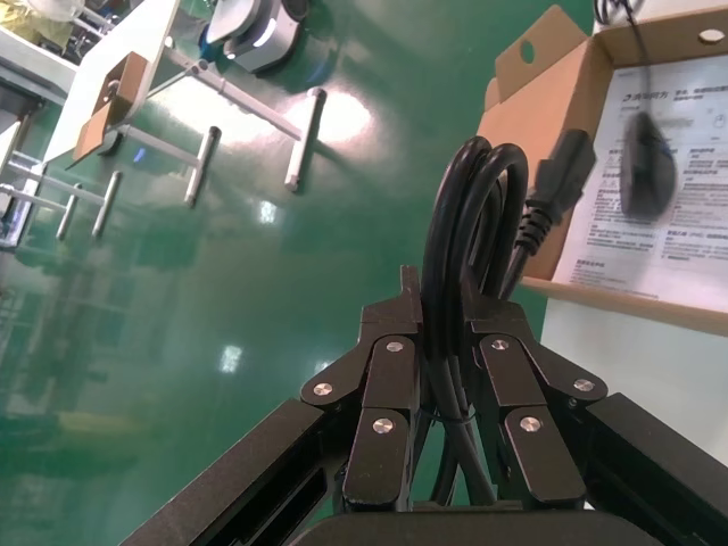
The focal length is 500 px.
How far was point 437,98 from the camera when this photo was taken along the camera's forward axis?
1.776 metres

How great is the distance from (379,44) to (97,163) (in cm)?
275.7

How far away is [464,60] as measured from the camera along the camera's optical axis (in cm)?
174.3

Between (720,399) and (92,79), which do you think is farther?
(92,79)

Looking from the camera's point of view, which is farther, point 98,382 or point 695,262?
point 98,382

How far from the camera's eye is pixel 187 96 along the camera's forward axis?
3138 mm

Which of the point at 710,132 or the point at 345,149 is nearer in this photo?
the point at 710,132

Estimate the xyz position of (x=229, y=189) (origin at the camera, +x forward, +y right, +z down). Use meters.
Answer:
(2.517, -0.660, -0.413)

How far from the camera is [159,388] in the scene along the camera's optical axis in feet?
7.929

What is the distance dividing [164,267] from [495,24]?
2.005 meters

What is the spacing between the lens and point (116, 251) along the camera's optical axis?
10.398 ft

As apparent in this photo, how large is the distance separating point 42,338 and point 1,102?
2729mm

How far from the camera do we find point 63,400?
3.062 meters

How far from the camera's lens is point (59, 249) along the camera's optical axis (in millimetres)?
3911

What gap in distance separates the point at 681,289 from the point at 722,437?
11.3cm

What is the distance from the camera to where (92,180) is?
386.9cm

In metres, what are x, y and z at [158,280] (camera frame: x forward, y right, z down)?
(2.724, -1.083, 0.040)
